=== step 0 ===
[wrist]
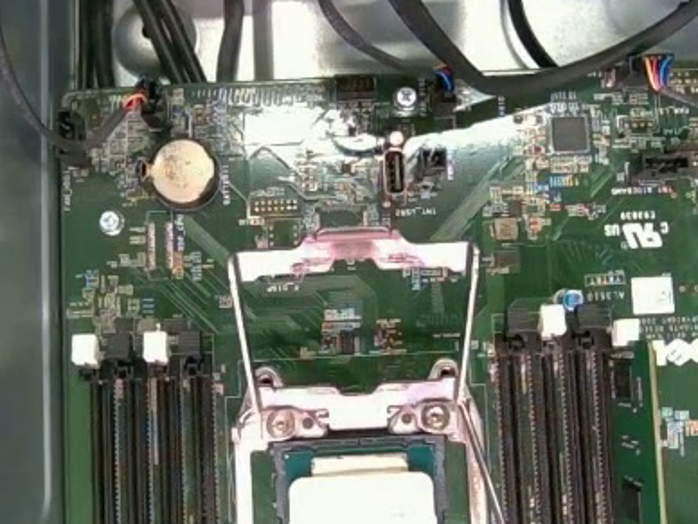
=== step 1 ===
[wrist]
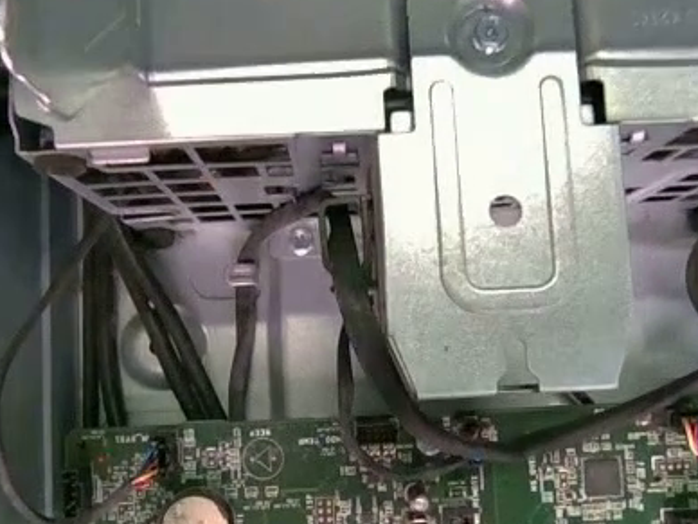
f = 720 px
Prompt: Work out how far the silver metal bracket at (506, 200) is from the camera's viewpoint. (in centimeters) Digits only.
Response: 14.2

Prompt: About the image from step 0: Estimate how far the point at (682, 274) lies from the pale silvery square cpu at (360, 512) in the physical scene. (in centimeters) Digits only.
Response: 12.4

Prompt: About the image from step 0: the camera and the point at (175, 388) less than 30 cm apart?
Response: yes

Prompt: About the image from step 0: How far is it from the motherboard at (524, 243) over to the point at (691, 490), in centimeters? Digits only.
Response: 9.2

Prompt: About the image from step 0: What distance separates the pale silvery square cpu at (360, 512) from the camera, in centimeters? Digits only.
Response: 20.6

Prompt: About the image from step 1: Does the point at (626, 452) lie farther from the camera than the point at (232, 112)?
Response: yes

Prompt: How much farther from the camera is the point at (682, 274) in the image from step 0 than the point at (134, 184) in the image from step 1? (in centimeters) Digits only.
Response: 4.7

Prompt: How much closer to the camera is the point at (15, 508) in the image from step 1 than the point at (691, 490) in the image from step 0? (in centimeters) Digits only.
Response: 3.4

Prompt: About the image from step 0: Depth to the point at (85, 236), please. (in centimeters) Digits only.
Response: 22.4

